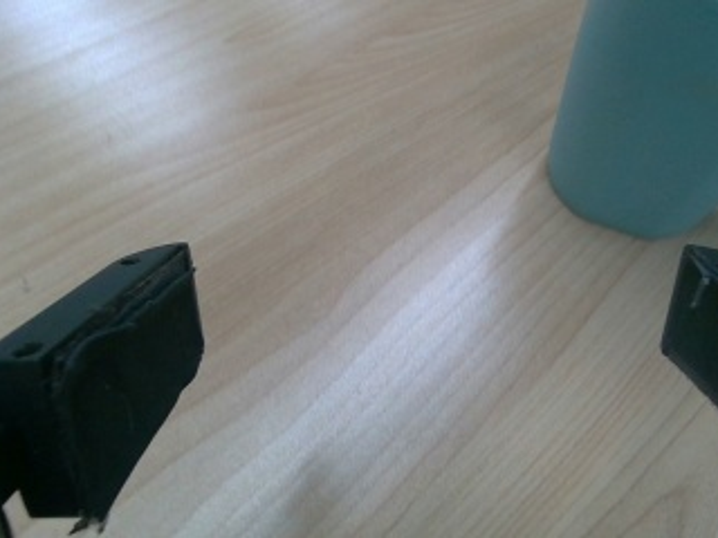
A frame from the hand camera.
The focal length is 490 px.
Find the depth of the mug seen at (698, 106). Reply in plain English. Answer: It's about 135 mm away.
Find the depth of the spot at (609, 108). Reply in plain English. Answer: It's about 157 mm away.
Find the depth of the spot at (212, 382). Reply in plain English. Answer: It's about 173 mm away.
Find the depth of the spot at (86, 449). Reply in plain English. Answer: It's about 62 mm away.
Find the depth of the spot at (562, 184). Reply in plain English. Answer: It's about 202 mm away.
